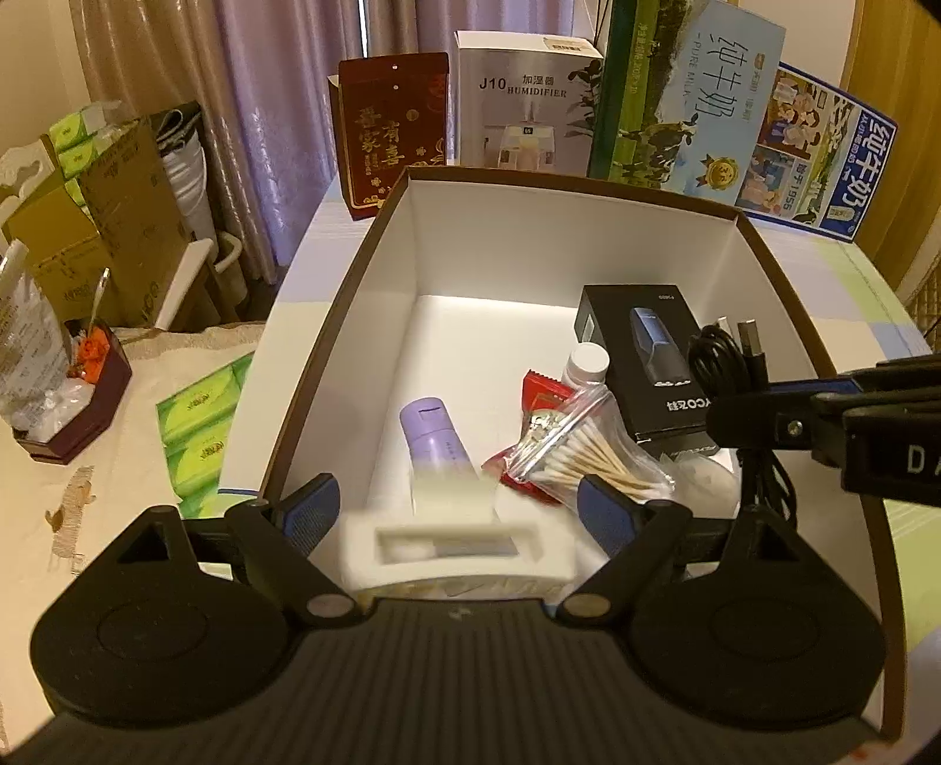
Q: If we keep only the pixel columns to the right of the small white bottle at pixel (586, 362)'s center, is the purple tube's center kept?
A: No.
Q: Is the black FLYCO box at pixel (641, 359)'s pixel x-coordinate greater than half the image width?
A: Yes.
